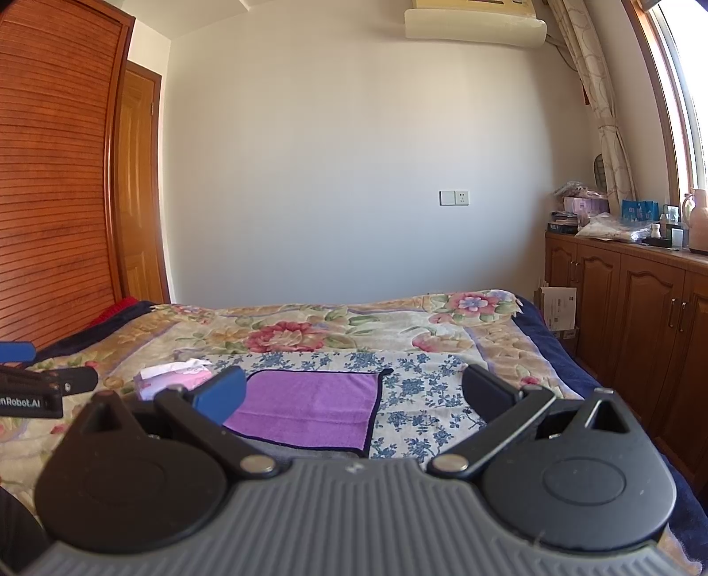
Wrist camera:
Q1. Is the spot at pixel (525, 535) farther from the camera than the air conditioner at (476, 24), or is it the other way around? Reply in plain English.
A1. The more distant is the air conditioner at (476, 24).

Q2. How distant is the air conditioner at (476, 24) from the towel at (309, 403) in m? Reply in plain English.
A2. That's roughly 2.08 m.

Q3. Tell which is farther away: the spot at pixel (170, 276) or the towel at (309, 403). Reply in plain English.
A3. It's the spot at pixel (170, 276).

